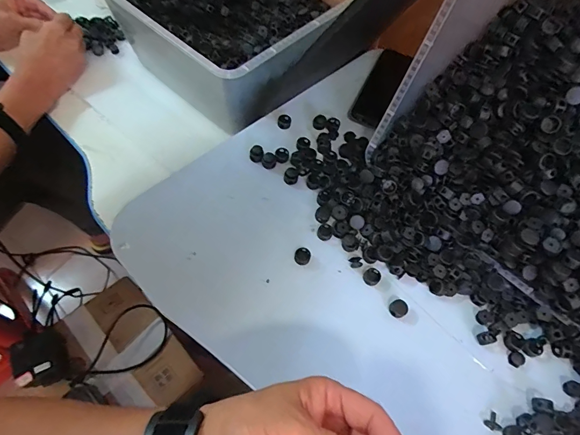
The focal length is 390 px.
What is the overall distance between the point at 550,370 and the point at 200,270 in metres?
0.361

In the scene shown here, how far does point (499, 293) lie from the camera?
15.70 inches

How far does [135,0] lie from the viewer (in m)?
0.555

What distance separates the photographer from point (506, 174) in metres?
0.386

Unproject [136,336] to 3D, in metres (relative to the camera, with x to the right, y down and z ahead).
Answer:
(-0.303, 0.236, 0.777)

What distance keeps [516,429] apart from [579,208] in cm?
21.1

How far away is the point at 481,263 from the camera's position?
15.95 inches

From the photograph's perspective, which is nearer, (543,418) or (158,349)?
(543,418)

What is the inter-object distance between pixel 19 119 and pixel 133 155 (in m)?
0.166

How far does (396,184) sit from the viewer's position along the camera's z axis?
0.432 meters

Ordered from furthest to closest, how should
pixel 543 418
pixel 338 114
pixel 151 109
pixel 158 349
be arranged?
pixel 158 349 → pixel 151 109 → pixel 338 114 → pixel 543 418

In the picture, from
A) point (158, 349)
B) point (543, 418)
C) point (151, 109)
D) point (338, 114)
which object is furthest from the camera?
point (158, 349)

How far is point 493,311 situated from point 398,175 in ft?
0.559

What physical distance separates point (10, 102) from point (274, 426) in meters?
0.545

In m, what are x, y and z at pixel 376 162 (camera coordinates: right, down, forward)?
(0.098, -0.063, 0.444)

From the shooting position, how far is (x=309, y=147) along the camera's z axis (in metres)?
0.485

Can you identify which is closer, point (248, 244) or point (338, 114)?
point (248, 244)

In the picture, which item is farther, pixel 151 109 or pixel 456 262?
pixel 151 109

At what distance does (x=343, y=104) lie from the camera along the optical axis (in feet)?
1.731

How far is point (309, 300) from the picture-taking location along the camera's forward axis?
0.399 meters

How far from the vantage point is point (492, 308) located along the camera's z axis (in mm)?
395

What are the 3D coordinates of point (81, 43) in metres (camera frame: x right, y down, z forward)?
(-0.312, -0.261, 0.592)

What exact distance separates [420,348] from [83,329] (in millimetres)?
672
